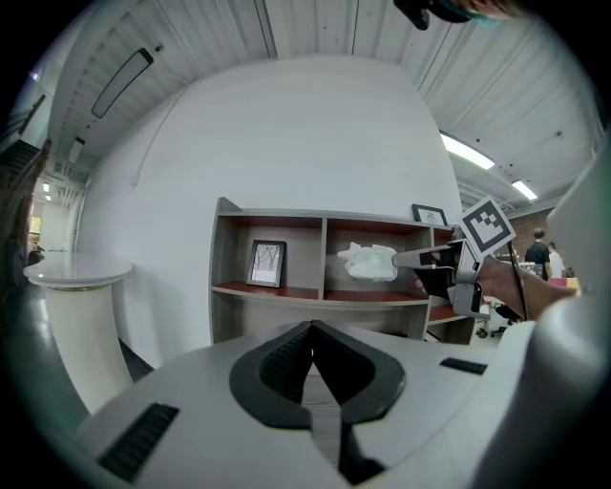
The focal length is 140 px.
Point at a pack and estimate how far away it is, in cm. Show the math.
Position in the image: (368, 260)
Opposite edges: (365, 279), (369, 246)
Span in pixels = sqrt((369 - 365)^2 + (279 - 246)^2) = 33 px
Actual span ≈ 6.2 cm
Depth = focal length * actual span / span in pixels = 140 * 6.2 / 33 = 26.3 cm
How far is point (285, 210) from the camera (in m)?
0.484
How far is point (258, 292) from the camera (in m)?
0.356
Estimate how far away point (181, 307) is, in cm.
48.4
